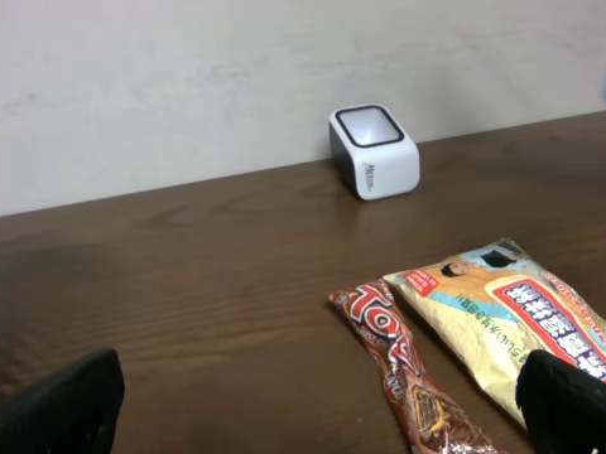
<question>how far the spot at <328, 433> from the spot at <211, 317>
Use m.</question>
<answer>Roughly 0.149 m in a straight line.</answer>
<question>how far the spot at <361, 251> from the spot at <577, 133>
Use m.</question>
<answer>Roughly 0.500 m in a straight line.</answer>
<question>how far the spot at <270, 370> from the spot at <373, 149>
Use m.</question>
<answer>Roughly 0.296 m in a straight line.</answer>
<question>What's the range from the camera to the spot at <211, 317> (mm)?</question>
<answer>Estimated at 359 mm.</answer>
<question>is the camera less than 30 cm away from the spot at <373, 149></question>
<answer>No.</answer>
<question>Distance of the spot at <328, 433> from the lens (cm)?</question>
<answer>It's roughly 25.9 cm from the lens.</answer>
